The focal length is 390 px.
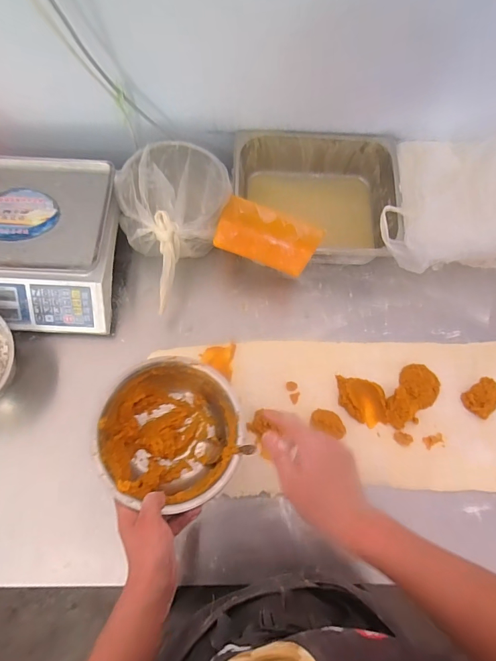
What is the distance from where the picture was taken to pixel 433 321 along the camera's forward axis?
782 millimetres

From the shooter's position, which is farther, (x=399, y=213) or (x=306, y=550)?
(x=399, y=213)

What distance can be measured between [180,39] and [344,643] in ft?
2.857

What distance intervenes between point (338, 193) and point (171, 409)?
595 mm

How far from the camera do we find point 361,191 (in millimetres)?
848

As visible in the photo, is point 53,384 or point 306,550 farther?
point 53,384

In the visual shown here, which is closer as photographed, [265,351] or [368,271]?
[265,351]

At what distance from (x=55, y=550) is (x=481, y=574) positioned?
2.675 ft

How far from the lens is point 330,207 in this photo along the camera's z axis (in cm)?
87.9

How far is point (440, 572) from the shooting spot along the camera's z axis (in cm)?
36.0

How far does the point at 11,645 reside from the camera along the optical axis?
1.282 metres

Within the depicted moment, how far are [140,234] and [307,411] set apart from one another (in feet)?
1.434

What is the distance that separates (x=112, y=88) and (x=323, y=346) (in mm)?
586

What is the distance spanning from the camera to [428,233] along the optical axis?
682mm

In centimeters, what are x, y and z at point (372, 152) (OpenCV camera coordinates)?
(25.8, -36.9, 80.7)

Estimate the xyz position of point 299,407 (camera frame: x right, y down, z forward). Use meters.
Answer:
(0.095, 0.141, 0.709)

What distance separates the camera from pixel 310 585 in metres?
0.476

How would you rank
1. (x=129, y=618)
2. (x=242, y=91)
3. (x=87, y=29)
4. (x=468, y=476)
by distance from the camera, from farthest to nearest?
1. (x=242, y=91)
2. (x=468, y=476)
3. (x=87, y=29)
4. (x=129, y=618)

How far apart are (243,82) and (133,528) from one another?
0.782 meters

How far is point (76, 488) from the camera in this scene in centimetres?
85.5

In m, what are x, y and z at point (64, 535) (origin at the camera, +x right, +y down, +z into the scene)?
(-0.396, 0.444, 0.842)

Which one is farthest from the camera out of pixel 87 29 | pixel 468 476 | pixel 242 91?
pixel 242 91

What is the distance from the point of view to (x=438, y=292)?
0.803 meters
